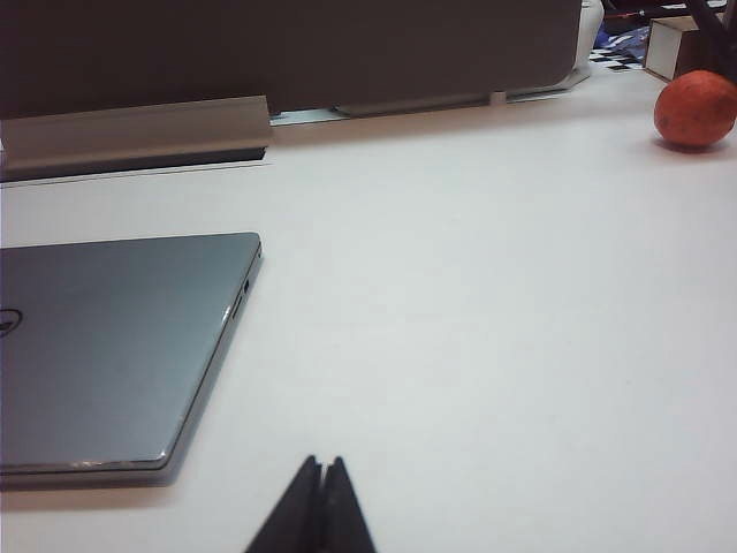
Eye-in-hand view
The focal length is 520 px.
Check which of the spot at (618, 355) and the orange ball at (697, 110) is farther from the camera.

Farther: the orange ball at (697, 110)

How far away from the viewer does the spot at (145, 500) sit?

Close to 0.253 m.

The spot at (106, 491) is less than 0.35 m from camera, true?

yes

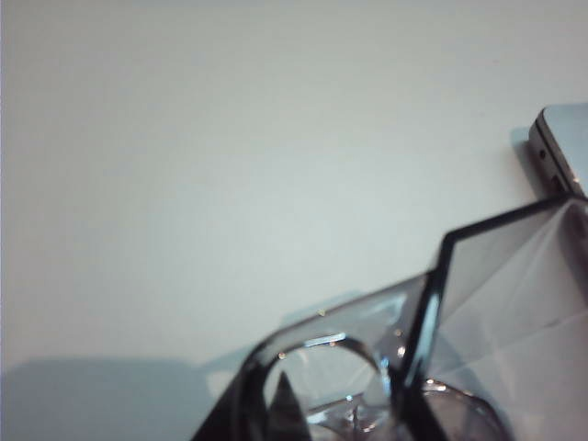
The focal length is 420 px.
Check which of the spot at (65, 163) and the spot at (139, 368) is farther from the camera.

Farther: the spot at (65, 163)

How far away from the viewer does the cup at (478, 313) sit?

Close to 0.185 m.

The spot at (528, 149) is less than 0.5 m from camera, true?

yes

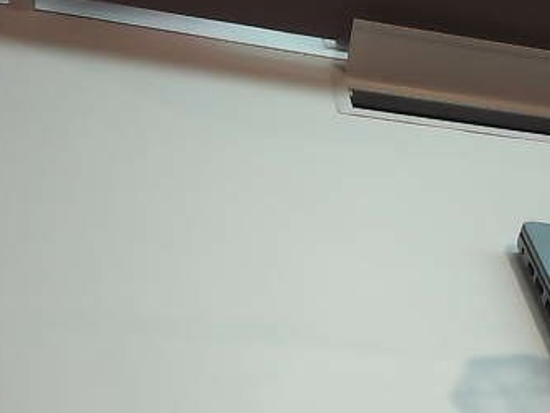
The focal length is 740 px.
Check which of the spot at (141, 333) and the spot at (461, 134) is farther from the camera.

Farther: the spot at (461, 134)

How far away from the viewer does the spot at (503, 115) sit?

Close to 0.713 m.

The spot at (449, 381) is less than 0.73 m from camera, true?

yes

